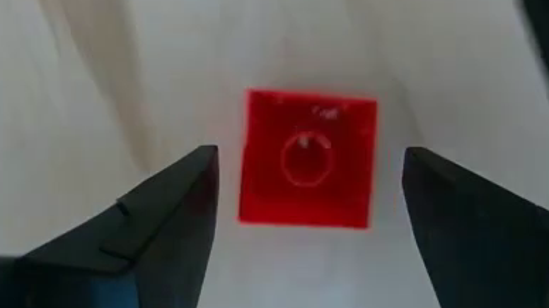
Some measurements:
From the camera's view, is it untrue that the black frame rail at (544,0) is not to the left of the small red one-stud block at (307,157)? Answer: no
If a horizontal line sweeps up the photo from its bottom edge, which would it touch first, the small red one-stud block at (307,157) or the black frame rail at (544,0)? Answer: the small red one-stud block
To bring the black frame rail at (544,0) horizontally closer to the small red one-stud block at (307,157), is moving it rightward in the image the wrong way? Answer: yes
